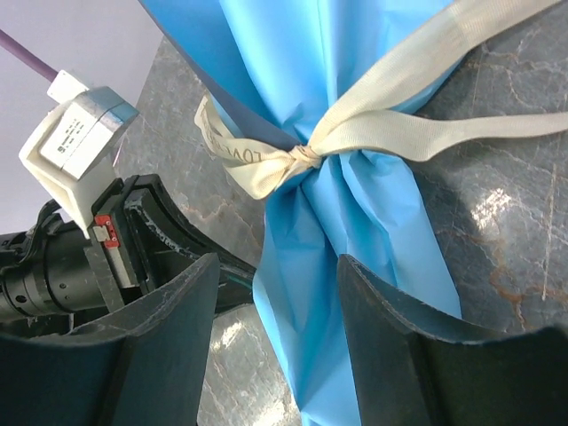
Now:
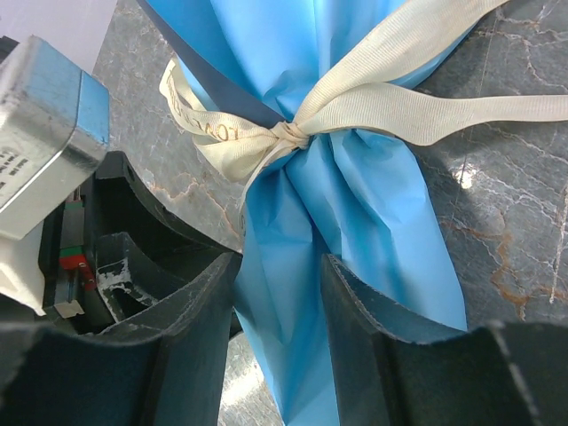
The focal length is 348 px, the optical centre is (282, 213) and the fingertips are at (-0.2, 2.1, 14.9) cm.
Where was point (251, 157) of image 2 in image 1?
[272, 176]
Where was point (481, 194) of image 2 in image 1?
[477, 204]
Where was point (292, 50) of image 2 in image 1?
[305, 85]
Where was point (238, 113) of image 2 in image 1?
[261, 139]
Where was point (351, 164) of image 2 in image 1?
[356, 180]
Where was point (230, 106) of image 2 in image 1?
[254, 134]
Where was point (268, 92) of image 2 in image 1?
[286, 121]
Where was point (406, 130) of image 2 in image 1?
[406, 149]
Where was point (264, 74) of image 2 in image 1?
[282, 105]
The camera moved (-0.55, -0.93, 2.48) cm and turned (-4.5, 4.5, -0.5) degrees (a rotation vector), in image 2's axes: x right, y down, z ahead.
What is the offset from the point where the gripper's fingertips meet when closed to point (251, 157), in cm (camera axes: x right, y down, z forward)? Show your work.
In image 1: (272, 176)
Lens distortion: small
Corrected for the turn = (272, 176) rotated by (4.5, -4.5, 0.5) degrees = (245, 148)
Disparity in y = 148 − 157 = -9 px, too small to triangulate
Estimated depth ≈ 17.9 cm
Right of the camera = (x − centre x) × depth / focal length = (251 − 282) × 17.9 / 348 = -1.6 cm
Down from the camera = (y − centre y) × depth / focal length = (157 − 213) × 17.9 / 348 = -2.9 cm
Offset = (right, down, depth) − fingertips = (-1.6, -2.9, 17.9) − (-0.2, 2.1, 14.9) = (-1.4, -5.0, 3.0) cm
If I closed now, would that point be between the fingertips? no
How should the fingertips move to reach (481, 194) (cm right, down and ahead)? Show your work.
In image 1: (477, 204)
Lens distortion: small
Corrected for the turn = (477, 204) rotated by (4.5, -4.5, 0.5) degrees = (444, 179)
Disparity in x = 444 − 481 = -37 px
Pixels from centre = 444 − 282 = 162 px
Depth = (focal length × move right − pixels from centre × move ahead) / disparity = (348 × (-0.55) − 162 × 2.48) / (-37) = (-191.4 − 401.76) / (-37) = -593.16 / (-37) = 16.0 cm
Right of the camera ≈ 9.3 cm
Down from the camera ≈ -0.9 cm
Offset = (right, down, depth) − fingertips = (9.3, -0.9, 16.0) − (-0.2, 2.1, 14.9) = (9.5, -3.0, 1.1) cm
If I closed now, would that point be between the fingertips? no
